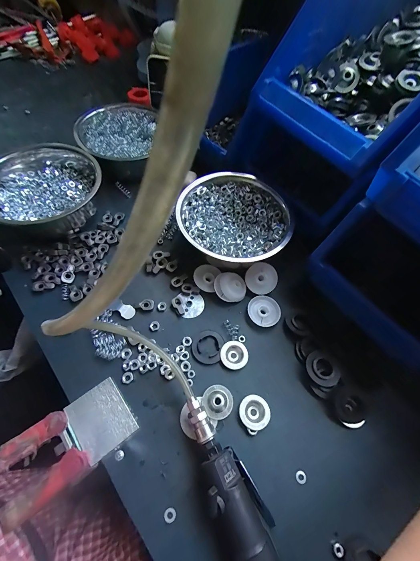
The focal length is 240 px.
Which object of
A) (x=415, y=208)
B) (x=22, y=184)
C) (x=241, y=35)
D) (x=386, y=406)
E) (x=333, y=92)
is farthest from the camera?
(x=241, y=35)

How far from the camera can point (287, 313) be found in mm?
378

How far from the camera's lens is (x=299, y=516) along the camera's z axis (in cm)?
26.7

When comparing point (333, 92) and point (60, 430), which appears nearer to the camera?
point (60, 430)

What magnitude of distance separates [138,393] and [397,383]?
0.33 metres

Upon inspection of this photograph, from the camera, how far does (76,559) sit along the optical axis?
0.992ft

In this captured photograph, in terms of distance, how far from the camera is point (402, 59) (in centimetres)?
33.4

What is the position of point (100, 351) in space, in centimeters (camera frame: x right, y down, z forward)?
(-14.8, 9.7, 33.1)

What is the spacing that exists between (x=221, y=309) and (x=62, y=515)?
0.38m

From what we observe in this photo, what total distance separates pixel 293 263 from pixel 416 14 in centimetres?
37.9

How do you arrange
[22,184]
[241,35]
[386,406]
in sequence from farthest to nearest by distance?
1. [241,35]
2. [22,184]
3. [386,406]

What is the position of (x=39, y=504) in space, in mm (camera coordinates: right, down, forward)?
(-167, 219, 239)

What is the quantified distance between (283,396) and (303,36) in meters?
0.47

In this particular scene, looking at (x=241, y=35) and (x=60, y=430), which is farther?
(x=241, y=35)

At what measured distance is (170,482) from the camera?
277 mm

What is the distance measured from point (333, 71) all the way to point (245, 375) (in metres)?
0.45

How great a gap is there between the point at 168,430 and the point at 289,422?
0.15 metres

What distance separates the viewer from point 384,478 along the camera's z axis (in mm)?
279

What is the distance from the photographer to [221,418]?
301 mm

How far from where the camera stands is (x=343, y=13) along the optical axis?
0.32 metres

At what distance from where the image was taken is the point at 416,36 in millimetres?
327

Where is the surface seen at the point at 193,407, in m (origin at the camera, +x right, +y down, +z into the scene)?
(-0.019, 0.149, 0.287)
